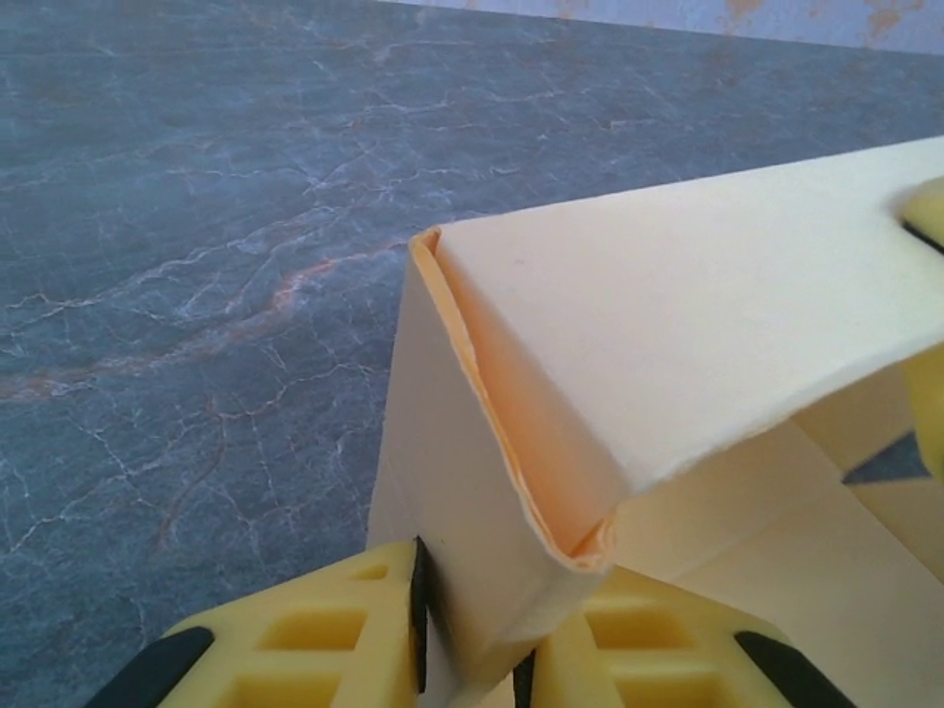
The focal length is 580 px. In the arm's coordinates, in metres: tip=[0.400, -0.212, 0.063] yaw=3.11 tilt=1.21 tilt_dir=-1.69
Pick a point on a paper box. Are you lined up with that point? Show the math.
Paper box: pixel (663, 297)
Spot straight below the gripper: (472, 570)
Error right in the image ≈ 0.012 m
Error up in the image ≈ 0.012 m
Image right, in the arm's axes = (cos(yaw), sin(yaw)) = (cos(3.11), sin(3.11)) = (-1.000, 0.032)
Image up, in the arm's axes = (-sin(yaw), cos(yaw)) = (-0.032, -1.000)
Move = error right × image right + error up × image up = 0.012 × (-1.000, 0.032) + 0.012 × (-0.032, -1.000) = (-0.012, -0.012) m
New position = tip + move = (0.400, -0.212) + (-0.012, -0.012) = (0.388, -0.224) m
Length of the move = √((-0.012)² + (-0.012)²) = 0.017 m
Lined up (within 0.02 m)? 0.017 < 0.02, so yes
